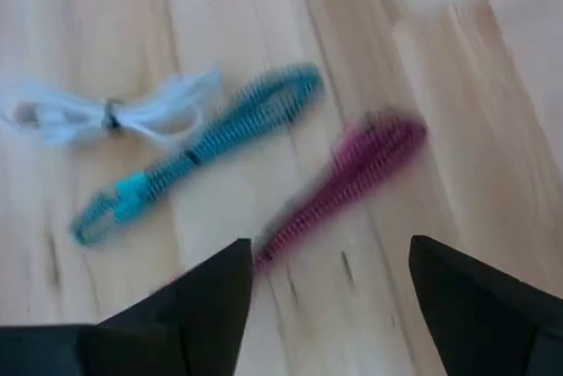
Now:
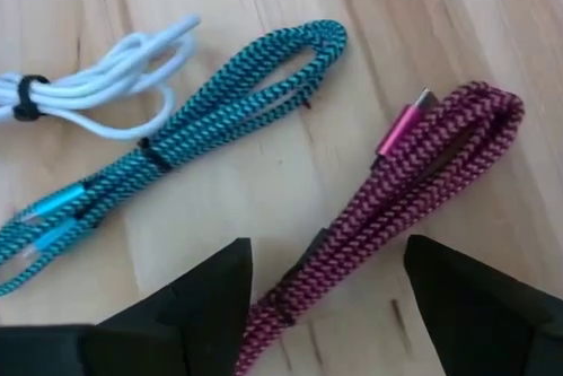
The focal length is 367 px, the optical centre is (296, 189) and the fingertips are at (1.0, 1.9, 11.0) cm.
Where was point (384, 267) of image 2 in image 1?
[335, 227]
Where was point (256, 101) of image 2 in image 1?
[257, 119]
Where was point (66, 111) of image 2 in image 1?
[134, 122]
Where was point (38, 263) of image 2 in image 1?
[114, 224]
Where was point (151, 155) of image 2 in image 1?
[188, 152]
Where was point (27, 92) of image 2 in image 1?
[110, 110]
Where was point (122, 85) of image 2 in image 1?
[170, 106]
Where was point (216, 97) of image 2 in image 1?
[230, 116]
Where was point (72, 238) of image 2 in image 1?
[137, 207]
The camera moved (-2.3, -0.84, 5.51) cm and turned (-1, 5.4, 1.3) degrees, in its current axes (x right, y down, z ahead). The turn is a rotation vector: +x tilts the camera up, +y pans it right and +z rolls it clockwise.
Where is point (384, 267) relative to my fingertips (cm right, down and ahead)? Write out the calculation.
Same point in image 1: (335, 227)
Lens distortion: small
Corrected for the turn = (335, 227) rotated by (1, -5.4, -1.3) degrees = (301, 220)
Parallax in x = 301 - 384 = -83 px
Pixels from centre = 301 - 296 = 5 px
Depth = (focal length · move right - pixels from centre · move ahead) / parallax = (367 · (-2.3) - 5 · 5.51) / (-83) = (-844.1 - 27.55) / (-83) = -871.65 / (-83) = 10.5 cm
Right of the camera = (x - centre x) · depth / focal length = (384 - 296) · 10.5 / 367 = 2.5 cm
Down from the camera = (y - centre y) · depth / focal length = (267 - 189) · 10.5 / 367 = 2.2 cm
From the fingertips = (right, down, depth) - fingertips = (2.5, 2.2, 10.5) - (1.0, 1.9, 11.0) = (1.5, 0.3, -0.5) cm
Between the fingers? yes
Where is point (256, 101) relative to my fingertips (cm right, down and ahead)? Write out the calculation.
Same point in image 1: (257, 119)
Lens distortion: small
Corrected for the turn = (257, 119) rotated by (1, -5.4, -1.3) degrees = (220, 113)
Parallax in x = 220 - 256 = -36 px
Pixels from centre = 220 - 296 = -76 px
Depth = (focal length · move right - pixels from centre · move ahead) / parallax = (367 · (-2.3) - (-76) · 5.51) / (-36) = (-844.1 - (-418.76)) / (-36) = -425.34 / (-36) = 11.8 cm
Right of the camera = (x - centre x) · depth / focal length = (256 - 296) · 11.8 / 367 = -1.3 cm
Down from the camera = (y - centre y) · depth / focal length = (101 - 189) · 11.8 / 367 = -2.8 cm
From the fingertips = (right, down, depth) - fingertips = (-1.3, -2.8, 11.8) - (1.0, 1.9, 11.0) = (-2.3, -4.7, 0.8) cm
Between the fingers? no
